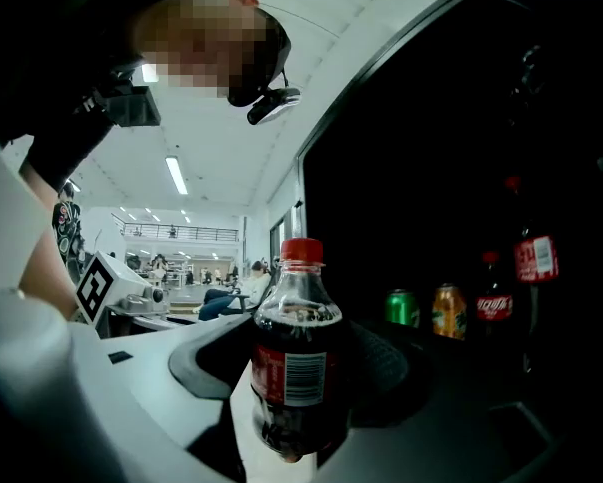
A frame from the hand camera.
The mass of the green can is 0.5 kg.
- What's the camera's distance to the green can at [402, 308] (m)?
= 0.19
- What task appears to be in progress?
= A drink appears to be being picked up or put in place with the gripper, near other beverages.
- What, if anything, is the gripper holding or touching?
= The gripper is holding a plastic bottle of dark soft drink with a red cap.
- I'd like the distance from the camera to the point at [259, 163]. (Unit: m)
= 2.61
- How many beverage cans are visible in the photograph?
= Two cans.
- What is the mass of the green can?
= 0.5 kg
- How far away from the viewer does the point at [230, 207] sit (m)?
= 3.76
